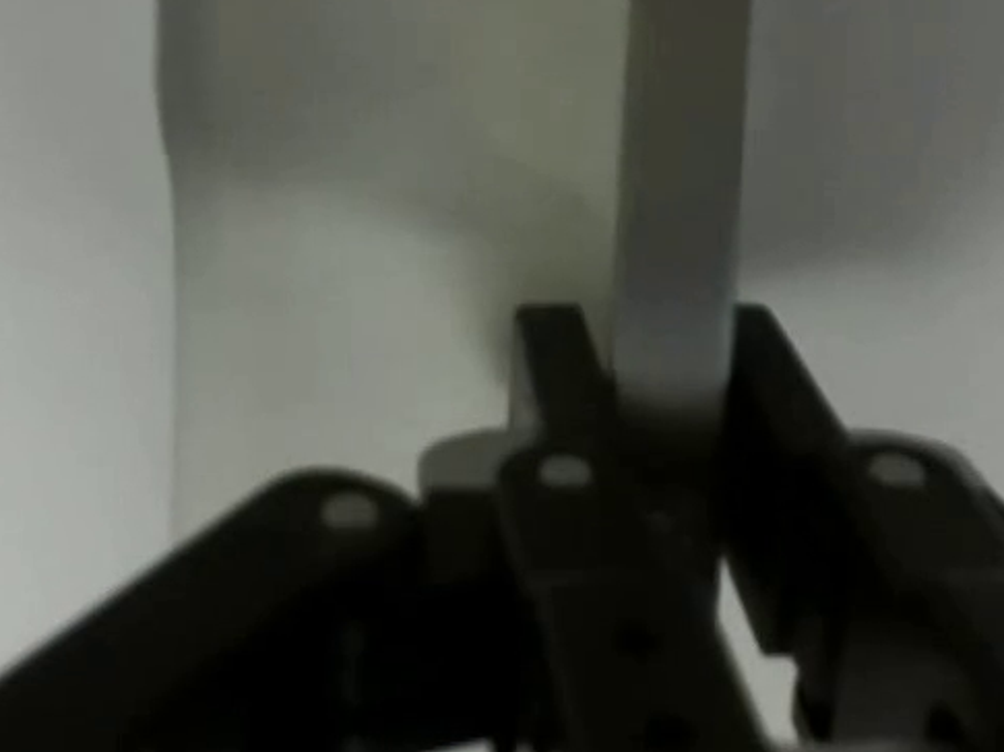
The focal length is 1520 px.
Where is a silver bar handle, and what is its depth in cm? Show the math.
Location: (691, 29)
Endpoints: (631, 1), (753, 8)
Apparent size = √((753 - 631)² + (8 - 1)²) = 122 px
Actual size ≈ 1.2 cm
Distance from the camera = focal length × actual size / apparent size = 1520 × 1.2 / 122 = 15.0 cm
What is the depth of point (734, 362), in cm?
15.2
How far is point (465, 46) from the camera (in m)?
0.201
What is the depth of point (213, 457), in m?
0.201
